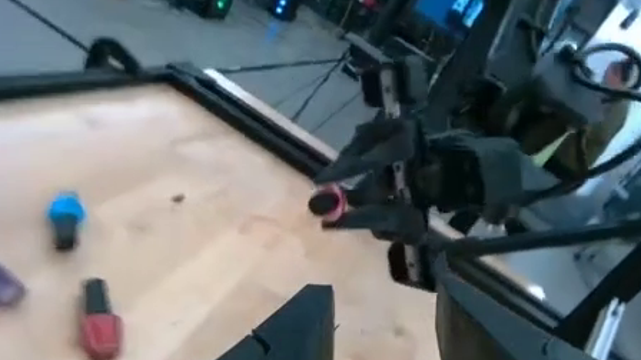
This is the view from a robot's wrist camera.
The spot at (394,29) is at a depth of 1.199 m.
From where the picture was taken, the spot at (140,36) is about 3.447 m away.
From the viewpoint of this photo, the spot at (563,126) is 0.336 m away.
